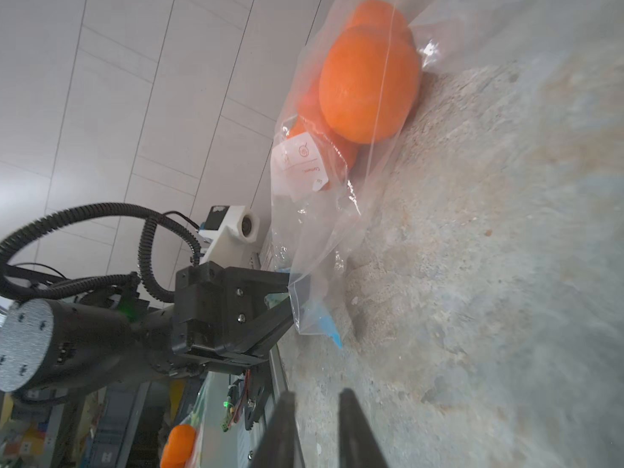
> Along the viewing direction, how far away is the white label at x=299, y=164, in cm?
26.0
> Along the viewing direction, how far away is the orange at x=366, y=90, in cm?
21.4
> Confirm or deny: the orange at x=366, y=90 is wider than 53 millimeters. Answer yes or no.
Yes.
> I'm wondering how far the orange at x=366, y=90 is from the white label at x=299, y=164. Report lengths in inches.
3.3
